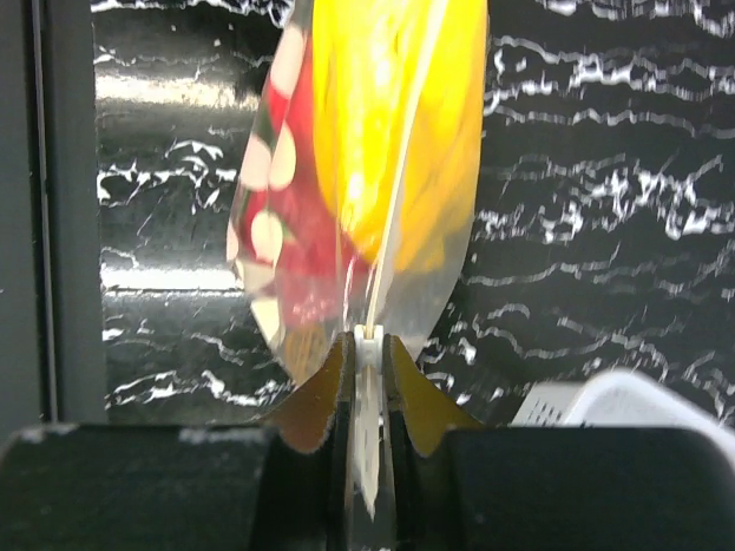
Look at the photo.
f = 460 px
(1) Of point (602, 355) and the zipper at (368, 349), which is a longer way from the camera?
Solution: point (602, 355)
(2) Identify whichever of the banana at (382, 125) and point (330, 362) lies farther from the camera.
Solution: the banana at (382, 125)
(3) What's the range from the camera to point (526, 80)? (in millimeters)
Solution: 389 millimeters
